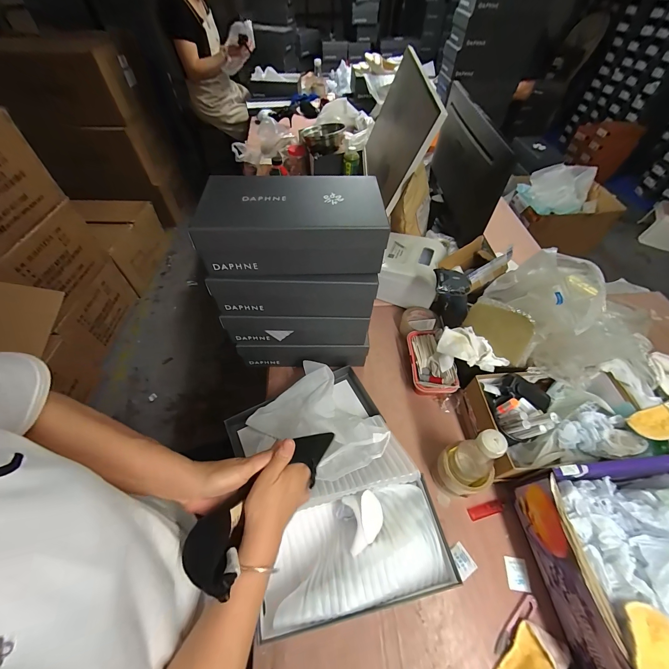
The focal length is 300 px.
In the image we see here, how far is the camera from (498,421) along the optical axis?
0.568 meters

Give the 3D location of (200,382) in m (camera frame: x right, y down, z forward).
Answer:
(-0.660, 0.236, 1.463)

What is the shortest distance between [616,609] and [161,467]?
2.015 ft

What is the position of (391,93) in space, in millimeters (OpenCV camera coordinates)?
(210, -895, 1102)

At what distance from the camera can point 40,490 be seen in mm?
212

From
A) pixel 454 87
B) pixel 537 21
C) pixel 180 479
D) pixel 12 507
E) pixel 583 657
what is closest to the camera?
pixel 12 507

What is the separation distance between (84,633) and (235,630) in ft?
0.515

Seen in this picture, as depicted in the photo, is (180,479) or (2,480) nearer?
(2,480)

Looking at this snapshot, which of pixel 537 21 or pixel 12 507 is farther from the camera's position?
pixel 537 21

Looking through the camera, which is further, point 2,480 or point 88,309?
point 88,309

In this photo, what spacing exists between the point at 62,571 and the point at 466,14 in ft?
5.904

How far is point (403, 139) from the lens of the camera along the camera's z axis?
3.779 ft

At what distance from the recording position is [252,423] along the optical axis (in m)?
0.597

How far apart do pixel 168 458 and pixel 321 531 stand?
1.032 feet

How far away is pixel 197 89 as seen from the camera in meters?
1.504

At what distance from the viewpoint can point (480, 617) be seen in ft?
1.568

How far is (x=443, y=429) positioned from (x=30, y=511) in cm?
65.5

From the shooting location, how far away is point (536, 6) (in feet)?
3.707

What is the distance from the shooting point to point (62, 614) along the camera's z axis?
192 mm

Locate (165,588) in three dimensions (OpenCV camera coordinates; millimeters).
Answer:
(-172, 258, 302)

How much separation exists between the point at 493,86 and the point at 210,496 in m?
1.802

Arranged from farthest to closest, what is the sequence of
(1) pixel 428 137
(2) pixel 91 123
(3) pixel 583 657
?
(2) pixel 91 123, (1) pixel 428 137, (3) pixel 583 657

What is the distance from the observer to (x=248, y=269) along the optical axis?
507 millimetres
